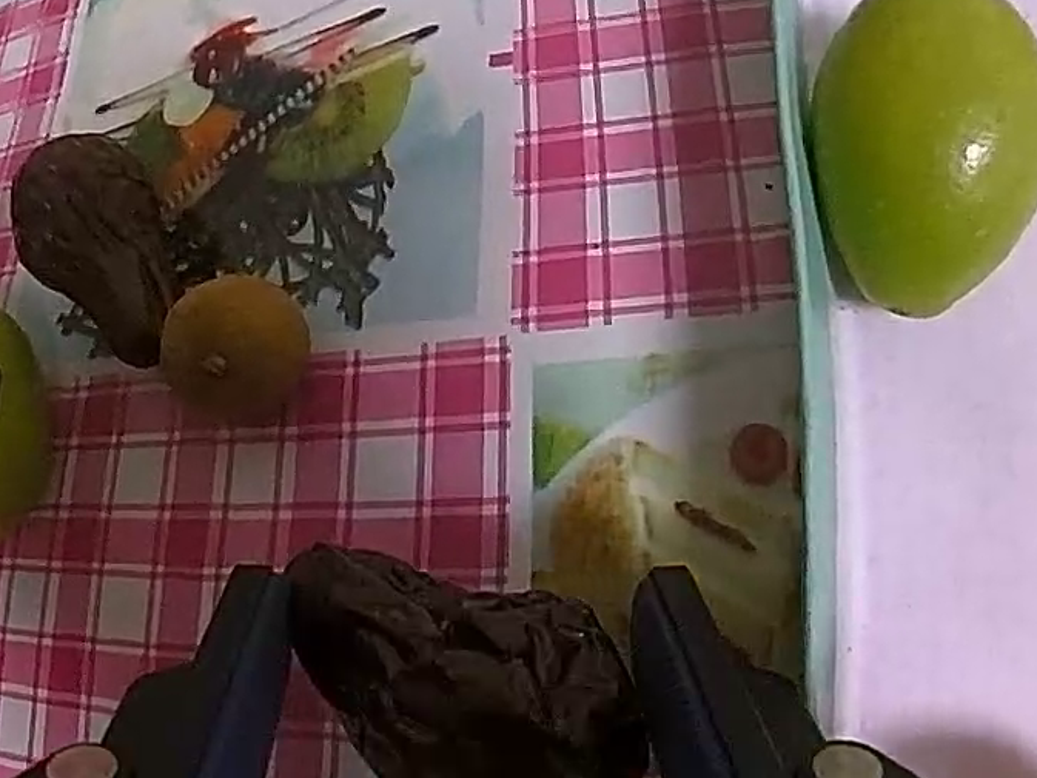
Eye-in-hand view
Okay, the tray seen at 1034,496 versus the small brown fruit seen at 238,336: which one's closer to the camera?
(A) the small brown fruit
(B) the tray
B
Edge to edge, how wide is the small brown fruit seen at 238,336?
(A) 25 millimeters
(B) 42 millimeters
A
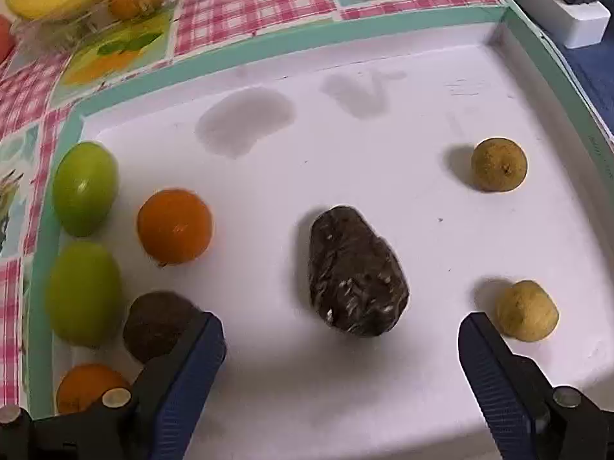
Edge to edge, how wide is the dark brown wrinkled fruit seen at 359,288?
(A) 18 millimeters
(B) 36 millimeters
B
